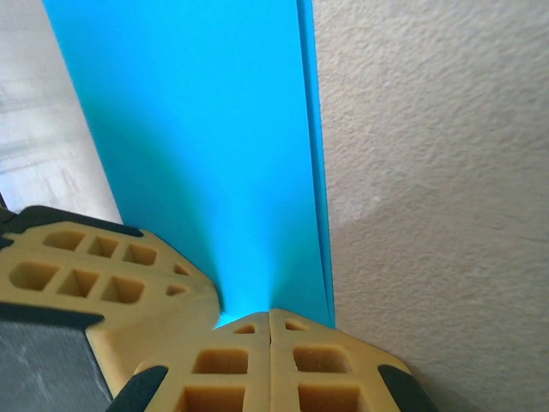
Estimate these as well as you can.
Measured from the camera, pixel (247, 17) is 63 millimetres away.
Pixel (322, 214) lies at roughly 67 millimetres from the camera.
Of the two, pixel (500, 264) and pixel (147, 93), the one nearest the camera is pixel (500, 264).
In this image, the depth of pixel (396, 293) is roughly 60 millimetres.
